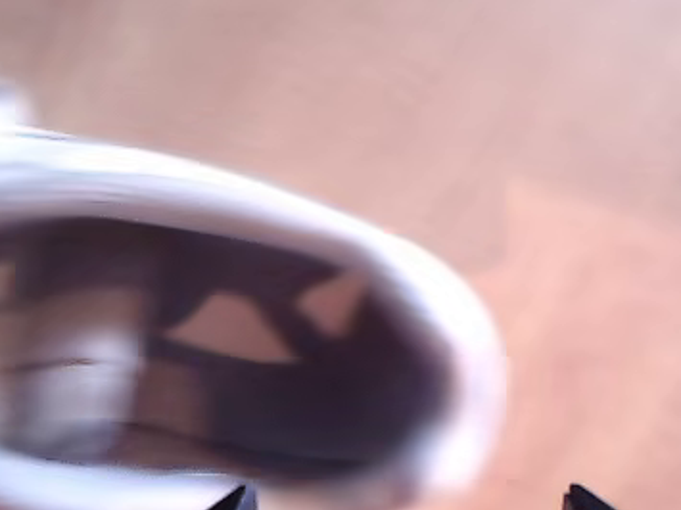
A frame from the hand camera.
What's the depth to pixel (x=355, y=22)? It's about 280 mm away.
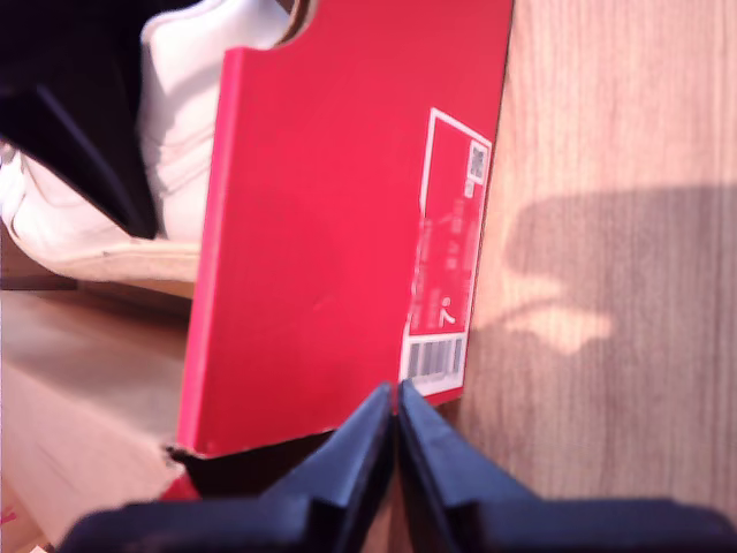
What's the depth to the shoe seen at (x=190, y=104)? It's about 153 mm away.
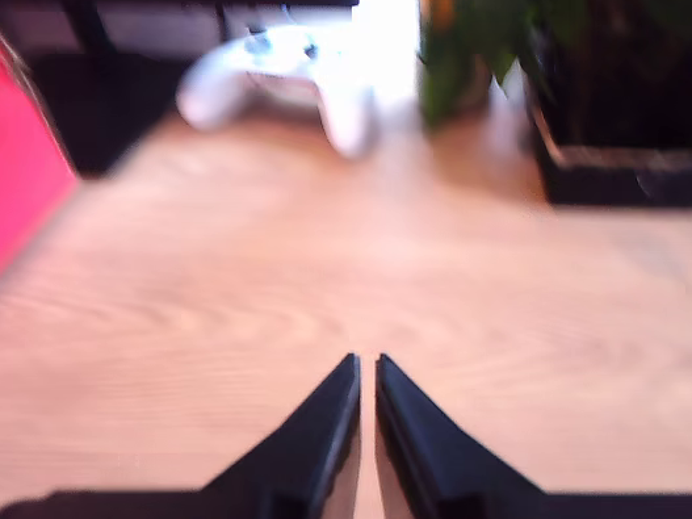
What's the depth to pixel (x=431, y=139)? It's about 442 mm away.
